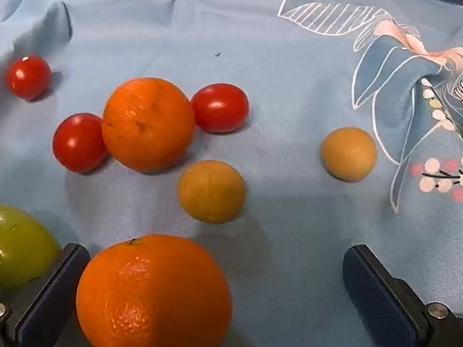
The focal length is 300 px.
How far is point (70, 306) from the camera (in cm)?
8.4
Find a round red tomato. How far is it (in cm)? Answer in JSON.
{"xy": [221, 107], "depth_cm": 14.6}
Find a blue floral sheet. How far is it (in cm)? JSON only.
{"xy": [119, 2], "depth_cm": 21.2}
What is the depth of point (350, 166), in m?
0.125
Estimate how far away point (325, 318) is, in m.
0.094
